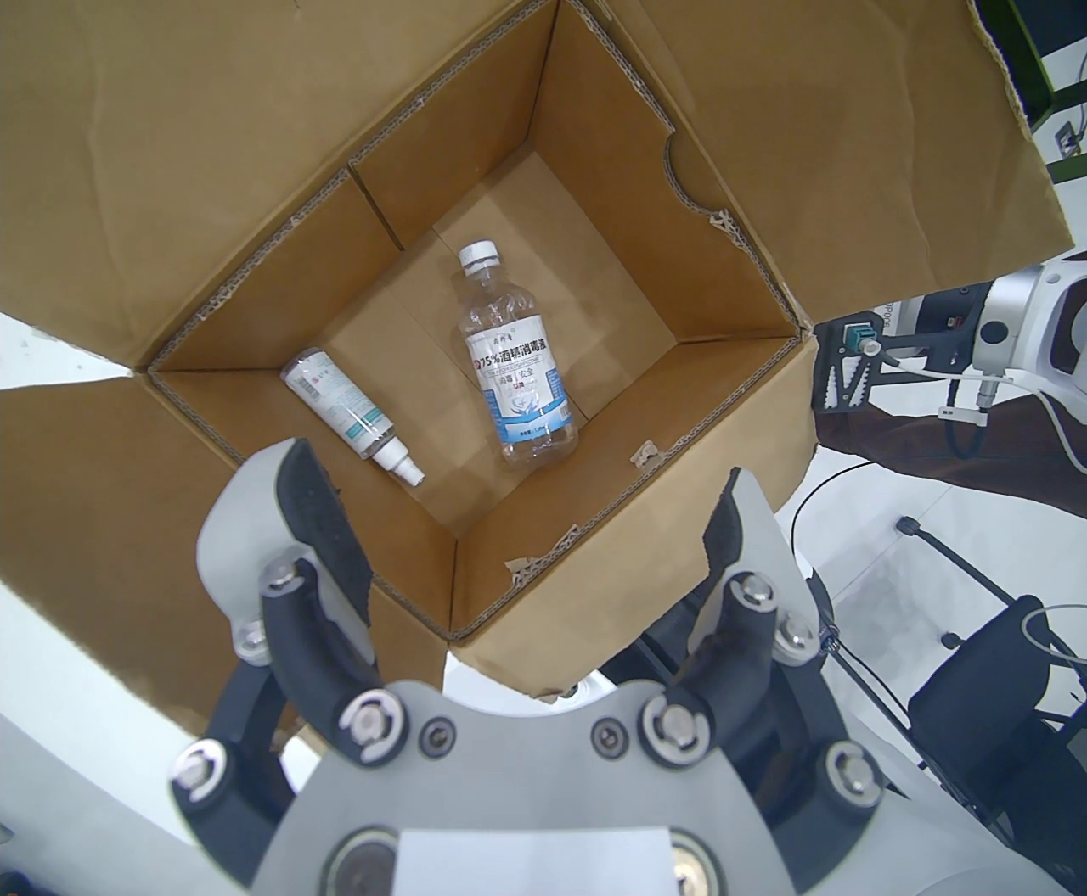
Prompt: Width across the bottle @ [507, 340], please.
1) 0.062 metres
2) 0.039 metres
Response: 1) 0.062 metres

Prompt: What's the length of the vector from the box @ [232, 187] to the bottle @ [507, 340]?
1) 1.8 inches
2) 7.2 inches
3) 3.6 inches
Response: 2) 7.2 inches

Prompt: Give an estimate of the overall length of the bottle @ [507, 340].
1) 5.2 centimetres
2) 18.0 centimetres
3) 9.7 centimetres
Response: 2) 18.0 centimetres

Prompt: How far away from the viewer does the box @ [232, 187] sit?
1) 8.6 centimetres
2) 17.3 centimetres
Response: 2) 17.3 centimetres

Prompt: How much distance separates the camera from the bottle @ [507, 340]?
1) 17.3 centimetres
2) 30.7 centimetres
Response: 2) 30.7 centimetres

